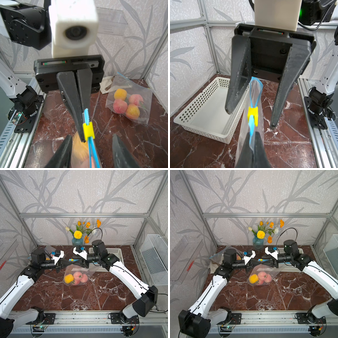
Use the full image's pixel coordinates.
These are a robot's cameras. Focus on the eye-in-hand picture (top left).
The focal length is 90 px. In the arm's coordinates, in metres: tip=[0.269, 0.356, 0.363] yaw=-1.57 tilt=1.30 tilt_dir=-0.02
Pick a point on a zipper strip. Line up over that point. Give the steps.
Zipper strip: pixel (86, 115)
Spot straight below the gripper: (91, 139)
Offset right in the picture ≈ -0.007 m
Offset up in the picture ≈ 0.022 m
Picture right, in the arm's axes = (cos(yaw), sin(yaw)) = (cos(-1.57), sin(-1.57)) = (0.001, -1.000)
Picture up, in the arm's axes = (-sin(yaw), cos(yaw)) = (1.000, 0.001)
Move = offset right * picture right + offset up * picture up = -0.007 * (0.001, -1.000) + 0.022 * (1.000, 0.001) = (0.022, 0.007) m
Target = tip + move = (0.269, 0.356) + (0.022, 0.007) = (0.291, 0.363) m
Distance to move = sqrt(0.022^2 + 0.007^2) = 0.023 m
Already lined up (within 0.02 m)? 0.023 >= 0.02, so no
